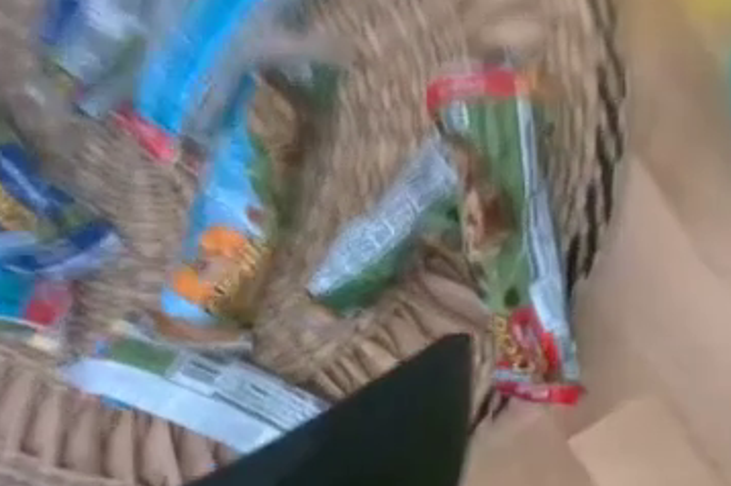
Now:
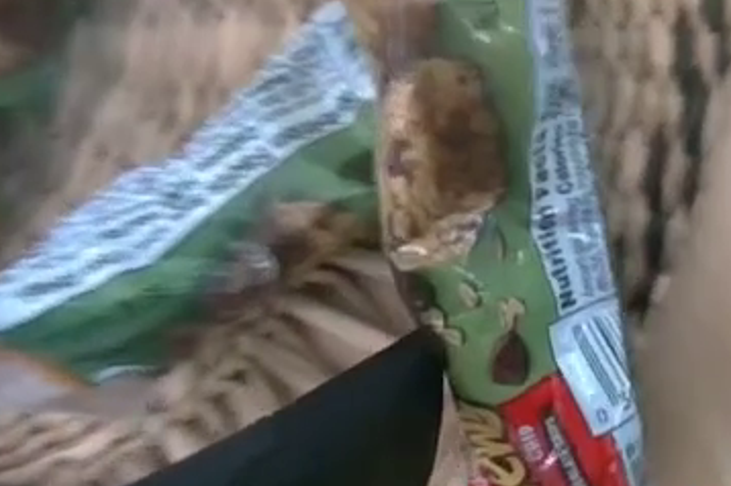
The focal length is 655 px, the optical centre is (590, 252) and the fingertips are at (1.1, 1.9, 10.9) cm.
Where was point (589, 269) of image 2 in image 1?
[548, 260]
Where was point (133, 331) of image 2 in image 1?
[364, 292]
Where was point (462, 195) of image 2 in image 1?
[494, 231]
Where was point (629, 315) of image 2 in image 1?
[578, 274]
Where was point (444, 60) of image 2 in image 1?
[490, 182]
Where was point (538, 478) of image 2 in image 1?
[523, 350]
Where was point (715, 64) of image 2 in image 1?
[615, 152]
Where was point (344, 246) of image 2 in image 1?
[448, 249]
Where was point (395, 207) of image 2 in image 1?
[469, 237]
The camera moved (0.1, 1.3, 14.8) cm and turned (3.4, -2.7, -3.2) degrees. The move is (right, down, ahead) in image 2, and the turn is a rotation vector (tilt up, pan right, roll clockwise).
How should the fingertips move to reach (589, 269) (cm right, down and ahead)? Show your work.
Match in image 1: (548, 260)
Lens distortion: too large to triangulate
Depth by eye ≈ 10.2 cm
Right of the camera = (x - centre x) * depth / focal length = (589 - 590) * 10.2 / 655 = 0.0 cm
Down from the camera = (y - centre y) * depth / focal length = (269 - 252) * 10.2 / 655 = 0.3 cm
From the fingertips = (right, down, depth) - fingertips = (0.0, 0.3, 10.2) - (1.1, 1.9, 10.9) = (-1.1, -1.6, -0.7) cm
If I closed now, would that point be between the fingertips? maybe
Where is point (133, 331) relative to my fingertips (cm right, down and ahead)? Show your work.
Match in image 1: (364, 292)
Lens distortion: small
Without the rotation = (364, 292) rotated by (-3.4, 2.7, 3.2) degrees = (394, 319)
Parallax in x = 394 - 133 = 261 px
Pixels from centre = 394 - 590 = -196 px
Depth = (focal length * move right - pixels from centre * move ahead) / parallax = (655 * 0.1 - (-196) * 14.8) / 261 = (65.5 - (-2900.8)) / 261 = 2966.3 / 261 = 11.4 cm
Right of the camera = (x - centre x) * depth / focal length = (133 - 590) * 11.4 / 655 = -8.0 cm
Down from the camera = (y - centre y) * depth / focal length = (331 - 252) * 11.4 / 655 = 1.4 cm
From the fingertips = (right, down, depth) - fingertips = (-8.0, 1.4, 11.4) - (1.1, 1.9, 10.9) = (-9.1, -0.5, 0.5) cm
If I closed now, would that point be between the fingertips? no
